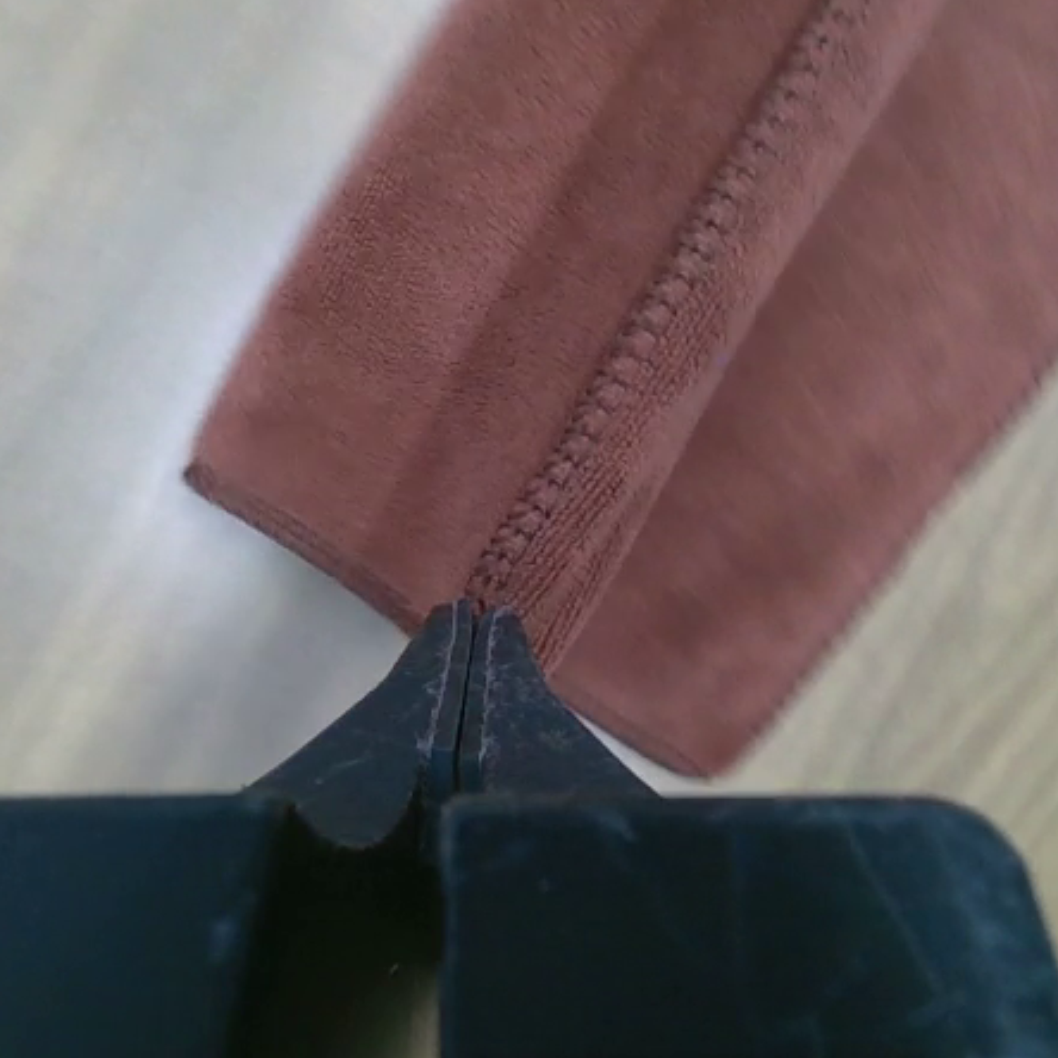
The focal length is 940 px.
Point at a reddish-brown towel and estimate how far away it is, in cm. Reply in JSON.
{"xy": [711, 237], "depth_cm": 19.3}
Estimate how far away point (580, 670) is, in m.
0.23
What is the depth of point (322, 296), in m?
0.21
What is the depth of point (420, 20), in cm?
19.9
